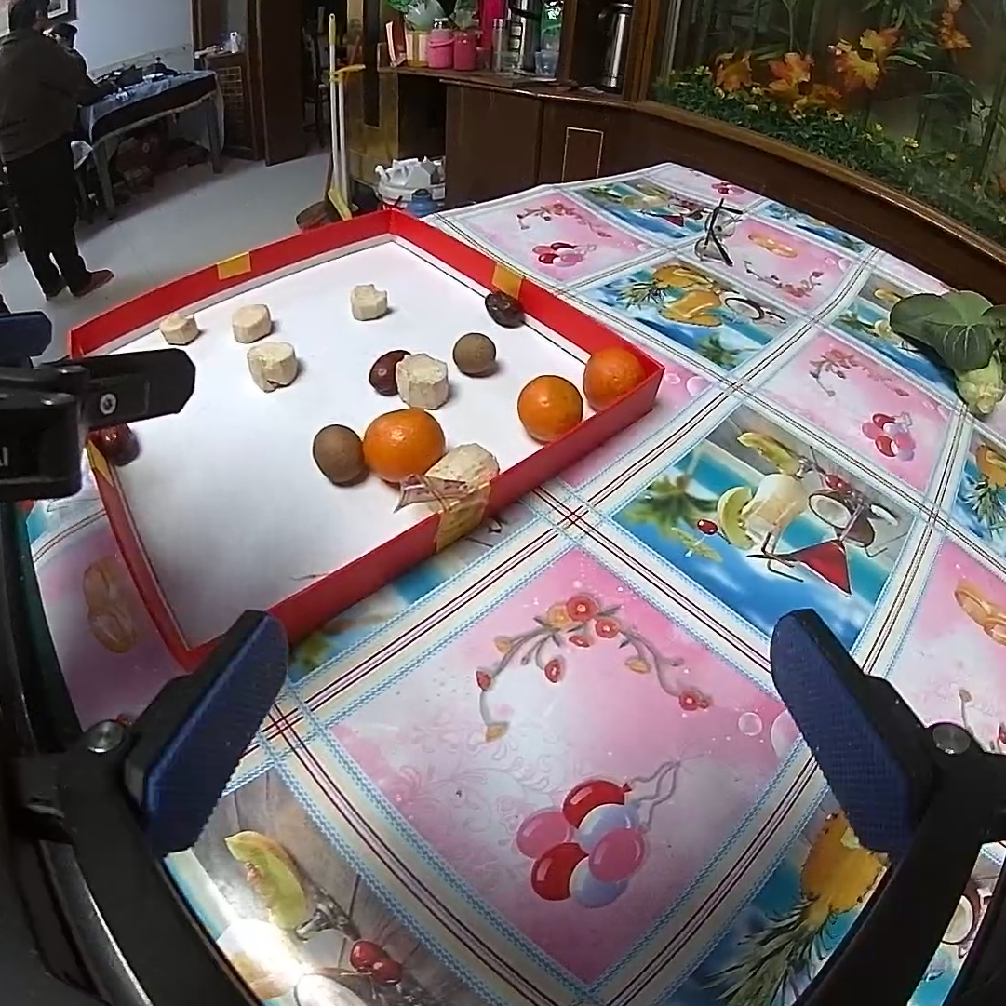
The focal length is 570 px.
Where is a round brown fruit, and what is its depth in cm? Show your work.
Pixel: (334, 449)
Opposite edges: (332, 424), (344, 485)
Size in the image = √((344 - 332)² + (485 - 424)²) = 62 px
Physical size ≈ 2.6 cm
Distance = focal length · physical size / size in the image = 570 · 2.6 / 62 = 23.9 cm
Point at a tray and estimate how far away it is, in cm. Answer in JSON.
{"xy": [225, 516], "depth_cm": 21.4}
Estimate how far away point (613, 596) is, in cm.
21.2
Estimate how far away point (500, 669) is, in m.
0.186
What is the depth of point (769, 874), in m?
0.133
